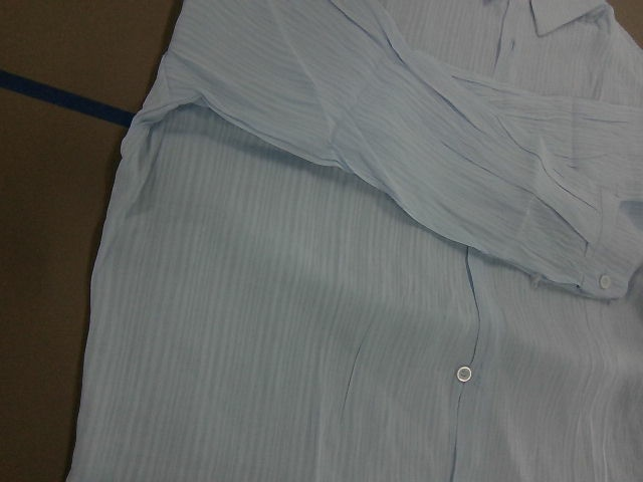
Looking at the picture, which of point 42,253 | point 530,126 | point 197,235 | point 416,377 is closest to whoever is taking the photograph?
point 42,253

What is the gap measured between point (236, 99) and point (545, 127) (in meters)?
0.29

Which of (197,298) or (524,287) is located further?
(524,287)

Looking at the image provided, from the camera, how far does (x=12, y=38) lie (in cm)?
26.8

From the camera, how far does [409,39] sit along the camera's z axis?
0.38 meters

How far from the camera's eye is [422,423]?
339mm

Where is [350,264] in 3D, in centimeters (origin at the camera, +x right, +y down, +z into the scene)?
(2.0, 1.5, 32.9)

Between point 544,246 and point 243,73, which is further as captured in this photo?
point 544,246

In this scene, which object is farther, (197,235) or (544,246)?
(544,246)

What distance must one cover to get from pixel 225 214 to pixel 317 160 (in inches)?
3.06

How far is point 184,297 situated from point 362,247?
0.13m

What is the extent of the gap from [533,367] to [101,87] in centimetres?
37.8

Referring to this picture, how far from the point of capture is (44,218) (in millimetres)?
264

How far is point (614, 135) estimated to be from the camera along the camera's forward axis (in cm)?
46.6

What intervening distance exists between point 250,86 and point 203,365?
186 mm

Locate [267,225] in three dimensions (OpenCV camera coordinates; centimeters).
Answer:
(-3.6, -1.2, 31.1)

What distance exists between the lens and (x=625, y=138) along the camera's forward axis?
473 millimetres

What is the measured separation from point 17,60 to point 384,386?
308 millimetres

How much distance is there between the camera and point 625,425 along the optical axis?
418 millimetres

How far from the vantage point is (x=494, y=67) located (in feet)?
1.36

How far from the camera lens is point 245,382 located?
0.962ft

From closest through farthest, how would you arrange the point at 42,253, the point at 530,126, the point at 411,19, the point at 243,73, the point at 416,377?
the point at 42,253 < the point at 243,73 < the point at 416,377 < the point at 411,19 < the point at 530,126

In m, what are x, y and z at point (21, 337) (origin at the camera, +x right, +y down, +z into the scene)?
(-0.162, 0.051, 0.251)
